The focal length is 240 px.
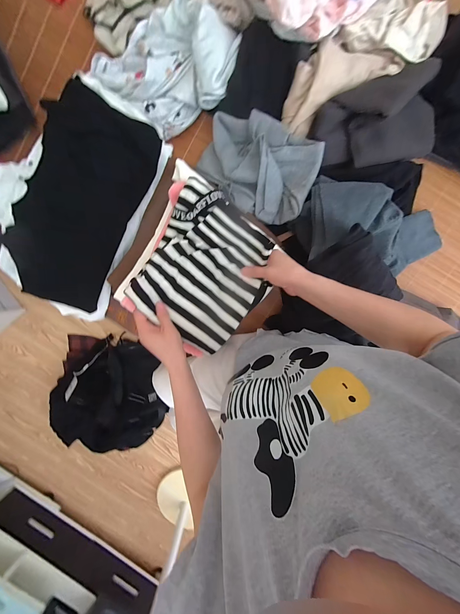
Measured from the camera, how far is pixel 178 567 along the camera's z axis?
0.253m

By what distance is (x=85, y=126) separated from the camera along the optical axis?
1.724 feet

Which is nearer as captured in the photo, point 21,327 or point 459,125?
point 459,125

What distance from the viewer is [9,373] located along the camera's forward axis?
3.722ft

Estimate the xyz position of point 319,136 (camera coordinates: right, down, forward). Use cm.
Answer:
(19.0, -36.1, 50.3)

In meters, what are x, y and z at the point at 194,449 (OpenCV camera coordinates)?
(-0.059, 0.239, 0.399)

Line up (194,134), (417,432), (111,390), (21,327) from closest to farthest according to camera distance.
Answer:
(417,432), (194,134), (111,390), (21,327)

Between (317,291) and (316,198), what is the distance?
0.722ft

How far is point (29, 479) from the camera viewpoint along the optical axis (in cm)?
117.5

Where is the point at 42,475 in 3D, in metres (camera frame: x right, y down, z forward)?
(-0.930, 0.836, 1.179)

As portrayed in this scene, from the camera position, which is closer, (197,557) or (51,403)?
(197,557)

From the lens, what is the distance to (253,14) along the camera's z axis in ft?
1.504

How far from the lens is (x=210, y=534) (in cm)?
28.0

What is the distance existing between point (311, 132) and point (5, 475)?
1.824 m

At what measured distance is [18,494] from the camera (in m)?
1.052

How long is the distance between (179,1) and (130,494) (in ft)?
5.953

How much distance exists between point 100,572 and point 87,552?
3.90 inches

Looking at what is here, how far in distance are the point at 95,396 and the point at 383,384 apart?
1.069 meters

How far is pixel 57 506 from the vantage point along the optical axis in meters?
1.126

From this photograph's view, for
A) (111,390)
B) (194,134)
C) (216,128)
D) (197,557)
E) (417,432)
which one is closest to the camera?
(417,432)

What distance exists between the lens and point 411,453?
0.178 metres

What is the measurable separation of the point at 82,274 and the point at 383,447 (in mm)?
673

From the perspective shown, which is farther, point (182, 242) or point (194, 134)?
point (194, 134)
